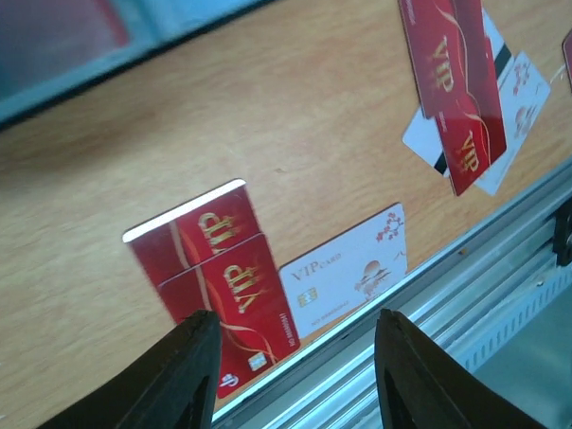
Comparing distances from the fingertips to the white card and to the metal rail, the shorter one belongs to the white card.
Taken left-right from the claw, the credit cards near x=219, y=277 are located 37 mm left.
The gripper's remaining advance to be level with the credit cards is 69 mm.
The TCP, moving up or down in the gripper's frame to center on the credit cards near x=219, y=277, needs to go 37 mm down.
